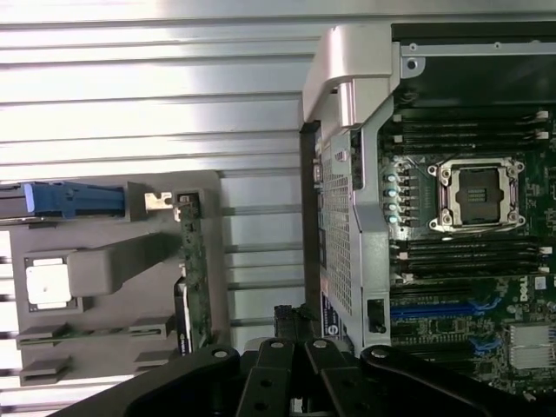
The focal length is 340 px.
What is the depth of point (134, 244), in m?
0.279
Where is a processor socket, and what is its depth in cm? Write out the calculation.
Location: (478, 188)
Edges: (438, 196), (517, 194)
Apparent size = √((517 - 438)² + (196 - 194)²) = 79 px
True size ≈ 8.3 cm
Distance from the camera = focal length × true size / apparent size = 340 × 8.3 / 79 = 35.7 cm
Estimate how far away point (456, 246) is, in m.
0.348
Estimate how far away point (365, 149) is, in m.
0.211
